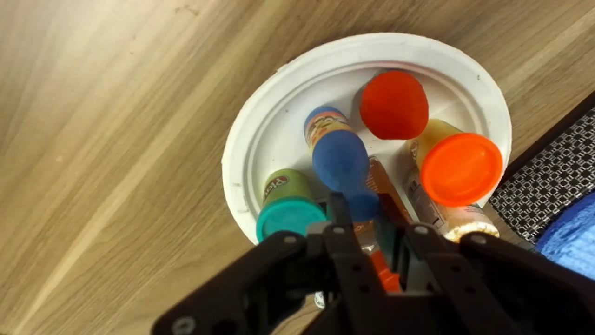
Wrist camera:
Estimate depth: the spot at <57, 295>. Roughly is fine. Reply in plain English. Depth: 336mm.
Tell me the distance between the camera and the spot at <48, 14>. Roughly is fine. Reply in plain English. I'd estimate 202mm.
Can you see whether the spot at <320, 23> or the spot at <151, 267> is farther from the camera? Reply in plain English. That would be the spot at <151, 267>.
